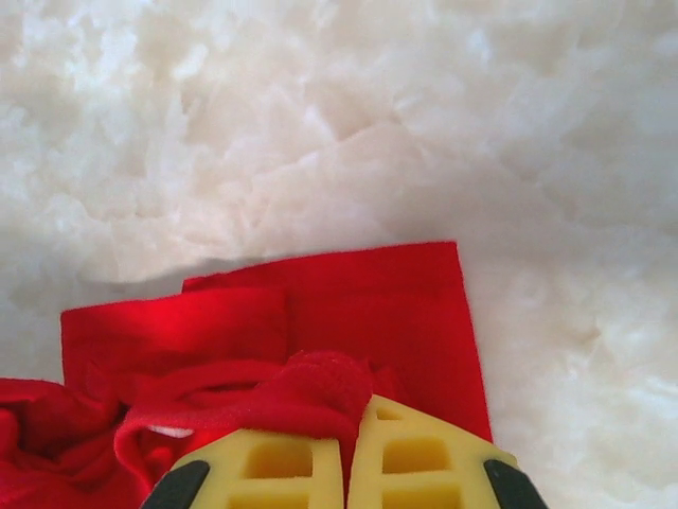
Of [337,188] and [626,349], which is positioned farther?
[337,188]

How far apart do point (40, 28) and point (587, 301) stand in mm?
360

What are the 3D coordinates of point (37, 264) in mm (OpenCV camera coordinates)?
(-184, 3, 252)

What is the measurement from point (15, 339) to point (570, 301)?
305 mm

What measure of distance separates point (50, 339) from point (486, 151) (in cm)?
26.2

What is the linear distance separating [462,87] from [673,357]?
14.4 cm

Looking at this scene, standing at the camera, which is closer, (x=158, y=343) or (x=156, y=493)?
(x=156, y=493)

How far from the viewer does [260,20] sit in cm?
22.9

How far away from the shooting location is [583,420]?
16.8 centimetres

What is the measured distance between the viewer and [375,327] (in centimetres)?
18.7

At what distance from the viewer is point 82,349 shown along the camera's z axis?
0.220 metres

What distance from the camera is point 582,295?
17.3 cm

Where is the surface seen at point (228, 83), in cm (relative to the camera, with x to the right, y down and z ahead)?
(-6.1, -9.7, 23.0)

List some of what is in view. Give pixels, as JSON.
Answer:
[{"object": "t-shirt", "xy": [318, 388]}]

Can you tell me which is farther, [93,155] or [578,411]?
[93,155]

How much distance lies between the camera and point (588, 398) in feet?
0.552

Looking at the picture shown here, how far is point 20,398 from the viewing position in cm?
17.4

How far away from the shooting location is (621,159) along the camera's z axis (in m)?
0.174
